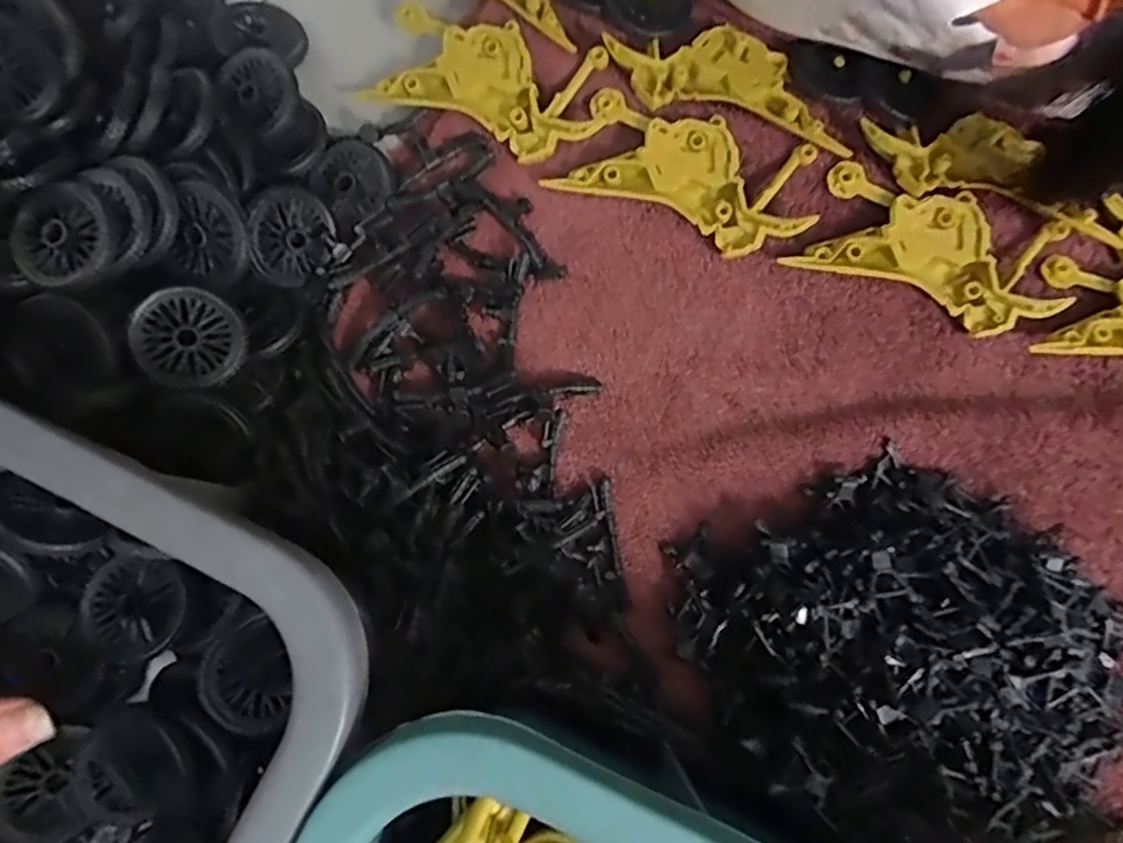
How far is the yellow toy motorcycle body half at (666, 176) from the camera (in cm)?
27.3
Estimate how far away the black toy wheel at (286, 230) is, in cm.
26.0
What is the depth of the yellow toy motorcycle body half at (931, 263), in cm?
26.7
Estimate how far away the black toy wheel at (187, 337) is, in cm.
24.6
